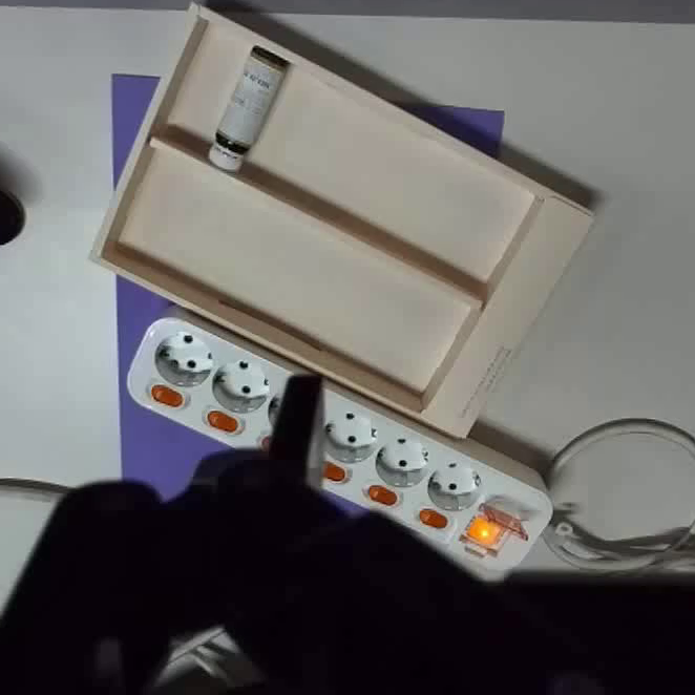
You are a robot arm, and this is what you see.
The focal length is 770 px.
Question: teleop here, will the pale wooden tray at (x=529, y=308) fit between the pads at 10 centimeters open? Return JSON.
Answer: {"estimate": false}

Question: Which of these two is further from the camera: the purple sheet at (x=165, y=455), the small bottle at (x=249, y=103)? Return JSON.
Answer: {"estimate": "purple sheet"}

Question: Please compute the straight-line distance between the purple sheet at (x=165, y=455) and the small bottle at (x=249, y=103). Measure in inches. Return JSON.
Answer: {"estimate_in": 10.8}

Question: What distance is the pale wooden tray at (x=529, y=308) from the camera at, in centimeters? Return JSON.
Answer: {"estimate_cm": 52.9}

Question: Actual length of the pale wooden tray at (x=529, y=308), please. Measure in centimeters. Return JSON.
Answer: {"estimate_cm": 28.8}

